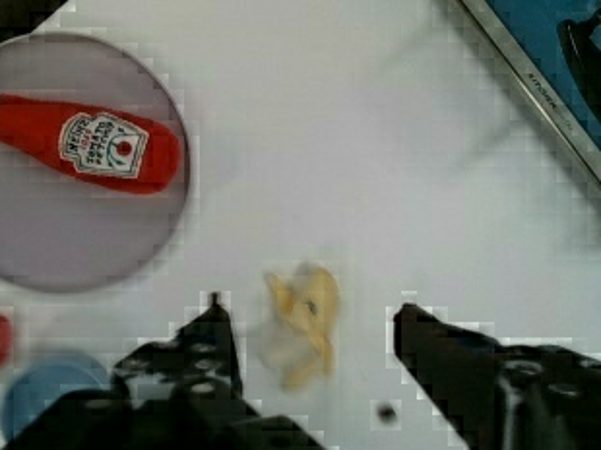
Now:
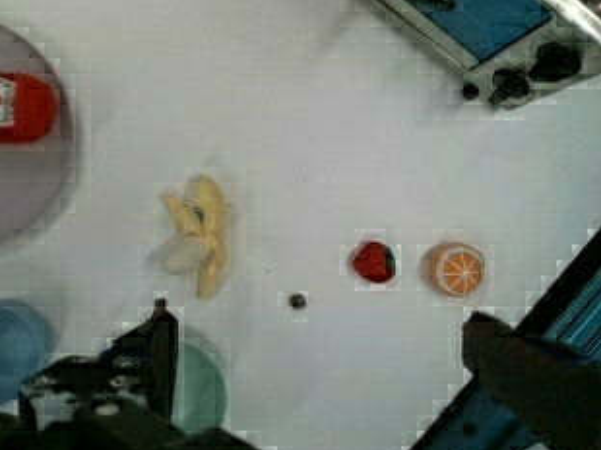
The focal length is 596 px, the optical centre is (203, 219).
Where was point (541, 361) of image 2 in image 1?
on the gripper
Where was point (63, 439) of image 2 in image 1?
on the gripper
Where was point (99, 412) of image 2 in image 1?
on the gripper
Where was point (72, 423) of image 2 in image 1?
on the gripper
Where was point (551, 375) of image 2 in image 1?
on the gripper
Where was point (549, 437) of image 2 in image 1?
on the gripper
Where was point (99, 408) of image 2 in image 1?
on the gripper
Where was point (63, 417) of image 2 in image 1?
on the gripper
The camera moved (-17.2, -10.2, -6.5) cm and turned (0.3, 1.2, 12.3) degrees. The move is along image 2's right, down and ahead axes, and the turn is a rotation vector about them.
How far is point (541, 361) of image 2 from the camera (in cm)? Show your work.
Match in image 1: it moves with the camera, so can't triangulate
Depth by eye ≈ 13.3 cm
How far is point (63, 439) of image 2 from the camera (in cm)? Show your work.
Match in image 1: it moves with the camera, so can't triangulate
Depth by eye ≈ 10.1 cm
